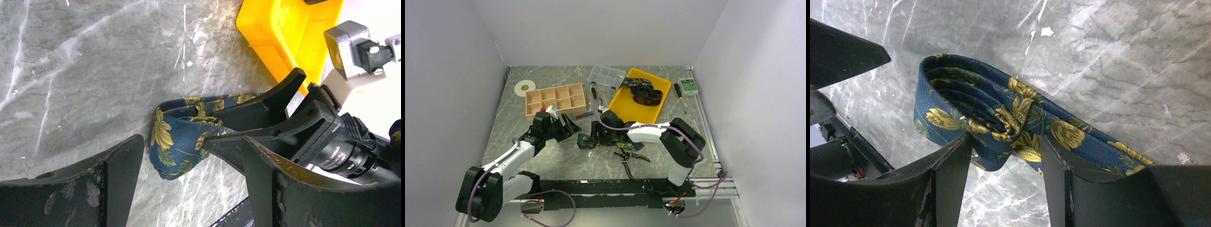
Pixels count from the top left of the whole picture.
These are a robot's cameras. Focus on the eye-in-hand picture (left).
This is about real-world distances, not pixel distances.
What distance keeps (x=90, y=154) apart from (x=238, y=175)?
0.264m

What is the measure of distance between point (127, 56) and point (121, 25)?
0.026 metres

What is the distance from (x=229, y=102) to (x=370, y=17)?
610 mm

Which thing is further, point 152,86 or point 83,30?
point 152,86

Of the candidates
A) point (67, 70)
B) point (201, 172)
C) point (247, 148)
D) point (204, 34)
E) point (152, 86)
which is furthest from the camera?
point (201, 172)

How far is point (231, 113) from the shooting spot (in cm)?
25.8

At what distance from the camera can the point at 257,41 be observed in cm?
28.5

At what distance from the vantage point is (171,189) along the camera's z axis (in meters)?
0.253

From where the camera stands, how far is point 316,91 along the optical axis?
19.6 cm

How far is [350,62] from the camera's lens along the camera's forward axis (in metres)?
0.167

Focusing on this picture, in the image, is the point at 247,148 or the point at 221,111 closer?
the point at 247,148

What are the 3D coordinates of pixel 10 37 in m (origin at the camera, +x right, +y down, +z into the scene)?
(-0.119, -0.048, 0.127)

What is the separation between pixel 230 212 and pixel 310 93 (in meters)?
0.266

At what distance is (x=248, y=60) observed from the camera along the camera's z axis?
32.2 centimetres

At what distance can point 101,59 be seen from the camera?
16.7 centimetres

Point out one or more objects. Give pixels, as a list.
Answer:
- tie (175, 142)

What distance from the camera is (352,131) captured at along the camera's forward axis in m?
0.183

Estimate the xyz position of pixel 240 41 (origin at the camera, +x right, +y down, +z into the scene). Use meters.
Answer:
(0.058, -0.107, 0.298)
